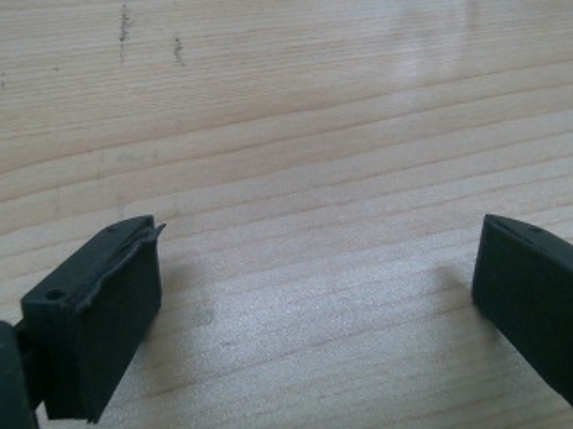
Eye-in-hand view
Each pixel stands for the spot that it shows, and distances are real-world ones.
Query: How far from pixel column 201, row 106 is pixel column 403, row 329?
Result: Between pixel column 403, row 329 and pixel column 201, row 106, the distance is 3.7 in.
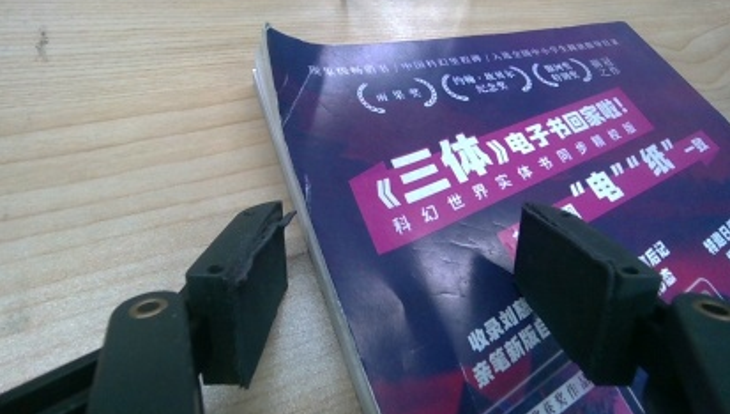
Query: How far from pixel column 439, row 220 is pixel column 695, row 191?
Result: Between pixel column 695, row 191 and pixel column 439, row 220, the distance is 3.9 in.
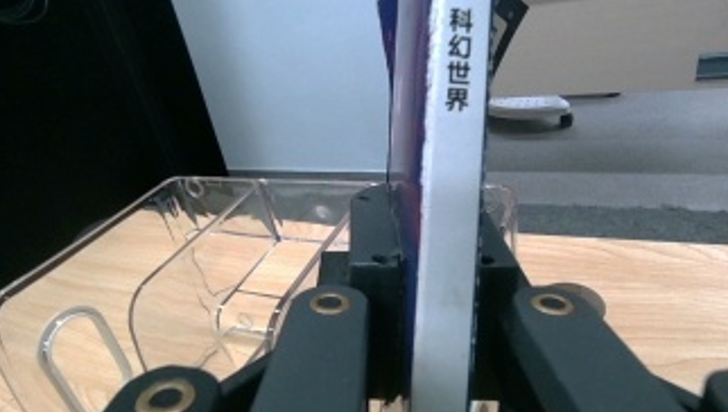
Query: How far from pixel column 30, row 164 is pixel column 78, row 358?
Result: Between pixel column 78, row 358 and pixel column 30, row 164, the distance is 54.2 in.
